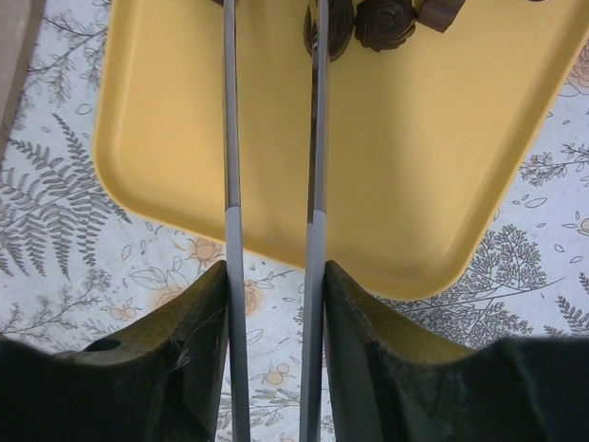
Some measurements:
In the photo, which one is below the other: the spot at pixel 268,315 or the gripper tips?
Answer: In the photo, the spot at pixel 268,315 is below the gripper tips.
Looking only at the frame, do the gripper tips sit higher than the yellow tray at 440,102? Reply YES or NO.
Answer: NO.
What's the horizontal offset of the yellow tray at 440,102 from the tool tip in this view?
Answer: About 84 millimetres to the right.
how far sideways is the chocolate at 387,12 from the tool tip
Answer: 51 millimetres to the right, more or less.
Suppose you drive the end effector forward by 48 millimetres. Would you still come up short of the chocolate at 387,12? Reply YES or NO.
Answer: YES
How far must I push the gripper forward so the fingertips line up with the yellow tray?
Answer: Around 99 millimetres forward.
